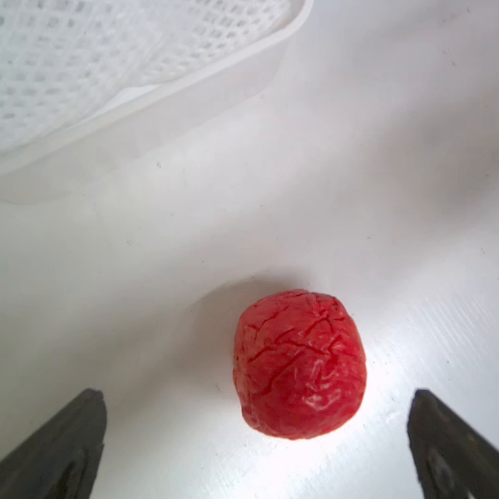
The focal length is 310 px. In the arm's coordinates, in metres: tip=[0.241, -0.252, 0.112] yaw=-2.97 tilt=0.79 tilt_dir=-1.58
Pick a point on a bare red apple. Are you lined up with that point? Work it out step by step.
Bare red apple: pixel (299, 363)
Spot straight below the gripper: (234, 376)
Gap right in the image ≈ 0.027 m
Gap up in the image ≈ 0.007 m
Image right, in the arm's axes = (cos(yaw), sin(yaw)) = (cos(-2.97), sin(-2.97)) = (-0.985, -0.171)
Image up, in the arm's axes = (-sin(yaw), cos(yaw)) = (0.171, -0.985)
Move = gap right × image right + gap up × image up = 0.027 × (-0.985, -0.171) + 0.007 × (0.171, -0.985) = (-0.025, -0.012) m
New position = tip + move = (0.241, -0.252) + (-0.025, -0.012) = (0.216, -0.264) m
Distance to move = √((-0.025)² + (-0.012)²) = 0.028 m
Lined up (within 0.02 m)? 0.028 ≥ 0.02, so no
